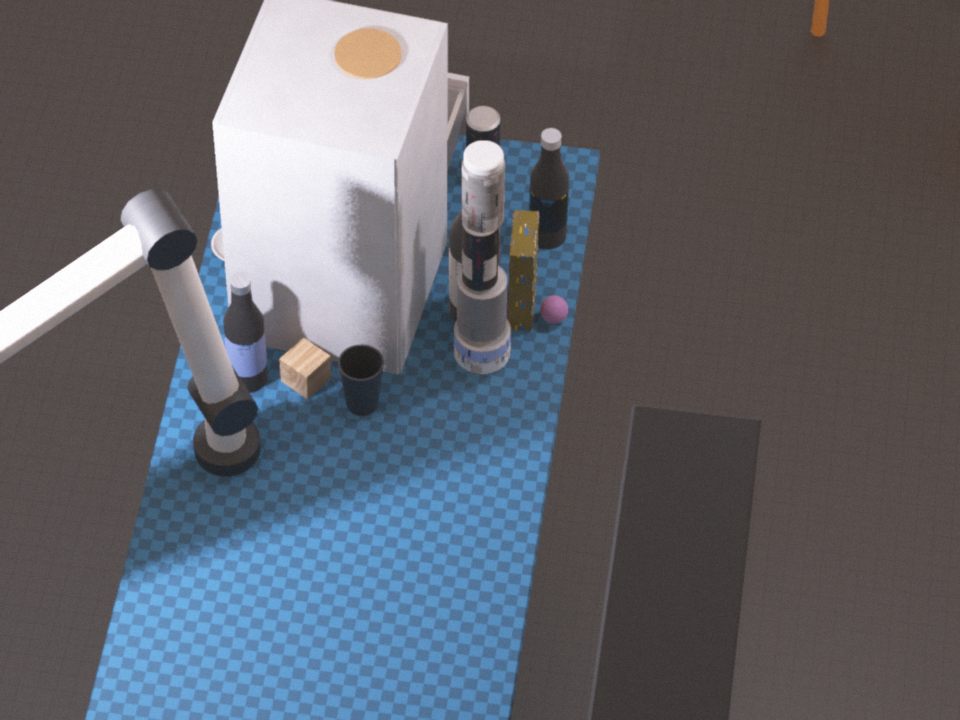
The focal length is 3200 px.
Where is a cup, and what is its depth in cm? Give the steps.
Pixel: (361, 378)
Opposite edges: (361, 344), (361, 415)
Span in the image = 415 - 344 = 71 px
Real span ≈ 10.8 cm
Distance from the camera = focal length × real span / span in the image = 3200 × 10.8 / 71 = 486.8 cm
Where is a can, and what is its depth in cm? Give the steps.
Pixel: (482, 310)
Opposite edges: (457, 304), (506, 304)
Span in the image = 506 - 457 = 49 px
Real span ≈ 7.2 cm
Distance from the camera = focal length × real span / span in the image = 3200 × 7.2 / 49 = 470.2 cm
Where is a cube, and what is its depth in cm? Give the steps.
Pixel: (305, 368)
Opposite edges: (287, 384), (323, 352)
Span in the image = √((323 - 287)² + (384 - 352)²) = 48 px
Real span ≈ 7.3 cm
Distance from the camera = focal length × real span / span in the image = 3200 × 7.3 / 48 = 486.7 cm
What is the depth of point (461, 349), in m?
4.795
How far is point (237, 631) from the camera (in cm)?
454.5
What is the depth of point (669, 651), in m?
3.734
